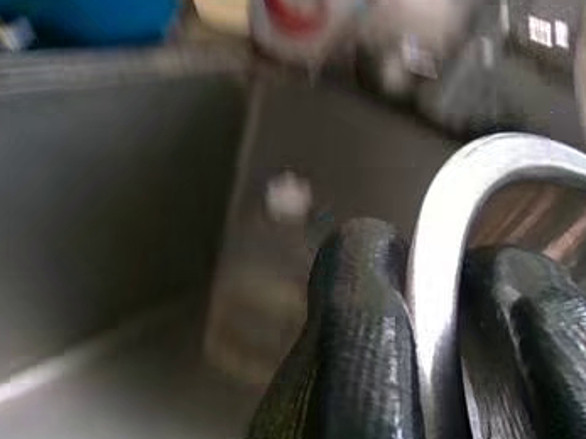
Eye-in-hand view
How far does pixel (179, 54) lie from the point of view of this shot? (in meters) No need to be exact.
0.48 meters.

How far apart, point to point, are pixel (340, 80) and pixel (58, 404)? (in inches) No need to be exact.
12 inches.

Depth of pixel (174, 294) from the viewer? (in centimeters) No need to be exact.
58 centimeters.

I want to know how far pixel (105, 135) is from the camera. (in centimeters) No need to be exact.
44 centimeters.

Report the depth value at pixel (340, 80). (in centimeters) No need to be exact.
51 centimeters.

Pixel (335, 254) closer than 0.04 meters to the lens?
Nope.

